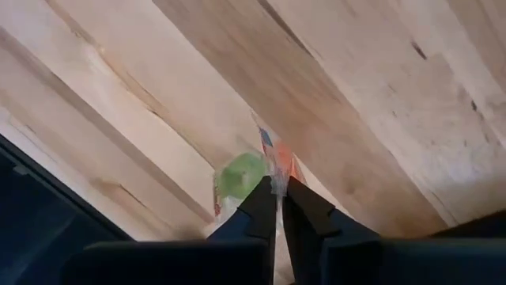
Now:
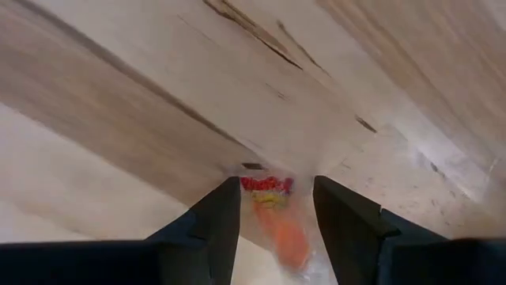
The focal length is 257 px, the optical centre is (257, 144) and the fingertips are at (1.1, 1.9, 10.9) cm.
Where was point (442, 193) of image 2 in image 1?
[476, 135]
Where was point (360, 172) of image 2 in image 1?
[403, 99]
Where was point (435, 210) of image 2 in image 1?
[466, 152]
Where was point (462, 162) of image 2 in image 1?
[502, 106]
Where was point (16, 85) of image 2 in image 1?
out of view
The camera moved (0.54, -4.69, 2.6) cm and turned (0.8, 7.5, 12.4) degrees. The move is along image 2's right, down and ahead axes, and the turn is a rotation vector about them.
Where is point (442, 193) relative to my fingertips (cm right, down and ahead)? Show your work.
Same point in image 1: (476, 135)
Lens distortion: small
With the camera's turn undone = (476, 135) rotated by (-0.8, -7.5, -12.4) degrees = (418, 100)
Shift in y = 100 - 193 = -93 px
Pixels from centre = 100 - 144 = -44 px
Depth = (focal length · move down - pixels from centre · move ahead) / shift = (257 · (-4.69) - (-44) · 2.6) / (-93) = (-1205.33 - (-114.4)) / (-93) = -1090.93 / (-93) = 11.7 cm
Right of the camera = (x - centre x) · depth / focal length = (442 - 257) · 11.7 / 257 = 8.4 cm
Down from the camera = (y - centre y) · depth / focal length = (193 - 144) · 11.7 / 257 = 2.2 cm
From the fingertips = (right, down, depth) - fingertips = (8.4, 2.2, 11.7) - (1.1, 1.9, 10.9) = (7.3, 0.3, 0.8) cm
Would closing now pinch that exact spot? no
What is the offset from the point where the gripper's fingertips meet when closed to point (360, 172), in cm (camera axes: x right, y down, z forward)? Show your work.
Same point in image 1: (403, 99)
Lens distortion: small
With the camera's turn undone = (403, 99) rotated by (-0.8, -7.5, -12.4) degrees = (350, 80)
Shift in y = 80 - 172 = -92 px
Pixels from centre = 80 - 144 = -64 px
Depth = (focal length · move down - pixels from centre · move ahead) / shift = (257 · (-4.69) - (-64) · 2.6) / (-92) = (-1205.33 - (-166.4)) / (-92) = -1038.93 / (-92) = 11.3 cm
Right of the camera = (x - centre x) · depth / focal length = (360 - 257) · 11.3 / 257 = 4.5 cm
Down from the camera = (y - centre y) · depth / focal length = (172 - 144) · 11.3 / 257 = 1.2 cm
From the fingertips = (right, down, depth) - fingertips = (4.5, 1.2, 11.3) - (1.1, 1.9, 10.9) = (3.4, -0.7, 0.4) cm
Would closing now pinch that exact spot? maybe
